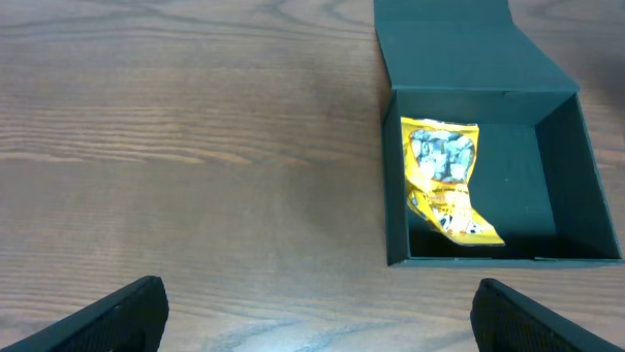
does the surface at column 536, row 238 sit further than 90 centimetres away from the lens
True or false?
False
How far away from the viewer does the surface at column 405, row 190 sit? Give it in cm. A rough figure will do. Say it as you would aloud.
Thirty-two centimetres
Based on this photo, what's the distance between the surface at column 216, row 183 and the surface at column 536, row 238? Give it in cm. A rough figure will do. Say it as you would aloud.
Thirty-eight centimetres
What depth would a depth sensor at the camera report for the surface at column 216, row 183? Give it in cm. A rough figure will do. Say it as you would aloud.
Forty-one centimetres
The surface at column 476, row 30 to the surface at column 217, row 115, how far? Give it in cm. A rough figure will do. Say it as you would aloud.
Thirty-eight centimetres
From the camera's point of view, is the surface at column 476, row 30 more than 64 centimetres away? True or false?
False
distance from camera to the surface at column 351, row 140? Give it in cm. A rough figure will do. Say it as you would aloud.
Forty-three centimetres
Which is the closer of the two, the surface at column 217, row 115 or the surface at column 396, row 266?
The surface at column 396, row 266
